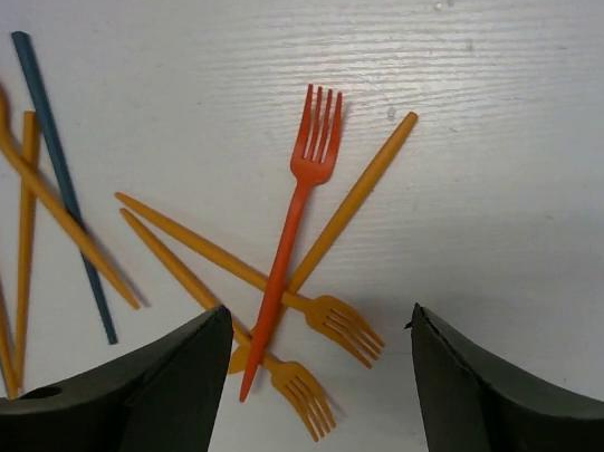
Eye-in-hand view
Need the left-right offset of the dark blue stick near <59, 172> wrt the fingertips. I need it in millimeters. Left 160 millimeters
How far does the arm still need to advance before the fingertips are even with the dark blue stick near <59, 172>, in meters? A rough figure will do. ~0.12 meters
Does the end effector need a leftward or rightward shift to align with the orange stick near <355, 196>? Right
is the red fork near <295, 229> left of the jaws Yes
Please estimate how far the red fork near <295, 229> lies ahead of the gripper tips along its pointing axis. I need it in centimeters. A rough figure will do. ~8 centimeters
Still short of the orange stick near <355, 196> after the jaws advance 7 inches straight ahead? No
